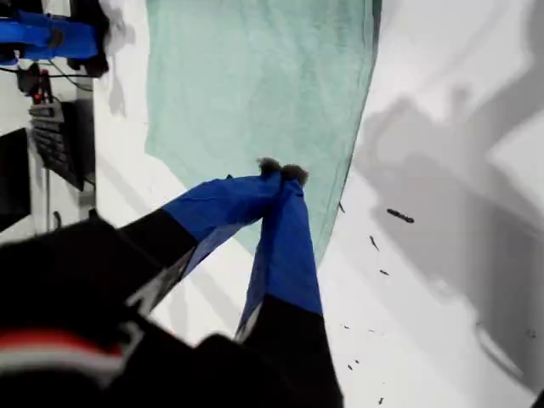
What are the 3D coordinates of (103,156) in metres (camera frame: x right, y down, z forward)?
(-0.222, -0.063, 0.559)

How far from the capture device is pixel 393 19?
0.198m

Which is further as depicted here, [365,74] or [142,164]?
[142,164]

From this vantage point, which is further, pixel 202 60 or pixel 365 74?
pixel 202 60

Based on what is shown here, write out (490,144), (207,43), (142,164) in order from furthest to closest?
(142,164)
(207,43)
(490,144)

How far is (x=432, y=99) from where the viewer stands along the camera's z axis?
0.190 meters

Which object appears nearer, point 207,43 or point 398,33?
point 398,33

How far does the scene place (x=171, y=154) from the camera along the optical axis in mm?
403

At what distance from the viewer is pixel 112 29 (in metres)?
0.472

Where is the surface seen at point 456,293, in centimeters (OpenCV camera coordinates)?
(8.8, 4.2, 19.7)

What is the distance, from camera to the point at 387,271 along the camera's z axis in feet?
0.740

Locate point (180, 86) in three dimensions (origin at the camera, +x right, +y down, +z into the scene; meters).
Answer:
(-0.078, -0.103, 0.365)

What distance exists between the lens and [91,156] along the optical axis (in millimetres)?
601

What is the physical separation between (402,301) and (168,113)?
0.898ft

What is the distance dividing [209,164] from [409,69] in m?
0.194

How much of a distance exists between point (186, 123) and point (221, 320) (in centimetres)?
18.0

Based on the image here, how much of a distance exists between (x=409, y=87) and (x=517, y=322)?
0.114m

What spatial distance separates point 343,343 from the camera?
26.0 centimetres

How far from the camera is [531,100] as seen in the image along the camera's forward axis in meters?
0.159

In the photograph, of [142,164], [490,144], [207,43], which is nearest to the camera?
[490,144]

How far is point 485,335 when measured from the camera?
0.621ft

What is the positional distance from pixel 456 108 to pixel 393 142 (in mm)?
35

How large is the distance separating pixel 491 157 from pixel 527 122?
0.019 meters
